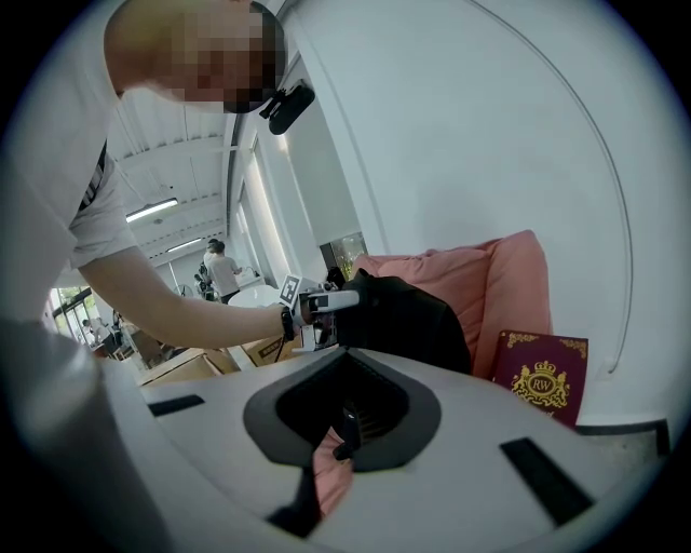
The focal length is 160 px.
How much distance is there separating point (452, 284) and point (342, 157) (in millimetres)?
655

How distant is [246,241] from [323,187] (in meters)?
3.264

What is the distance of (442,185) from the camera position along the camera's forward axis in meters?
0.420

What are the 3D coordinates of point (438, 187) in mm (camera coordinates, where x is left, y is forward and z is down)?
(-276, 429, -254)

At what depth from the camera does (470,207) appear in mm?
386

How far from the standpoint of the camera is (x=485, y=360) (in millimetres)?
308

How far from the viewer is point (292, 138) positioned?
113.6 cm

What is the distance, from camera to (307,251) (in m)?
1.404

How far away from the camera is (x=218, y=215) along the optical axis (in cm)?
384.4

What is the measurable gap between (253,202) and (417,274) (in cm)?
235.2

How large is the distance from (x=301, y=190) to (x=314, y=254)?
57.5 centimetres

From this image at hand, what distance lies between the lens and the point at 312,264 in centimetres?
143.7

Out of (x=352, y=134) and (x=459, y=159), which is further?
(x=352, y=134)

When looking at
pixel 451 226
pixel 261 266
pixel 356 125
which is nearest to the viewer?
pixel 451 226

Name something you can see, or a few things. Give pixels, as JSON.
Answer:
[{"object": "backpack", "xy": [416, 319]}]

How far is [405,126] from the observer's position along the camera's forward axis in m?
0.413

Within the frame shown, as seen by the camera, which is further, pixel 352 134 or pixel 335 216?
pixel 335 216

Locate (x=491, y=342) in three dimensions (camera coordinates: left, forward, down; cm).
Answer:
(-34.7, 30.0, 17.6)
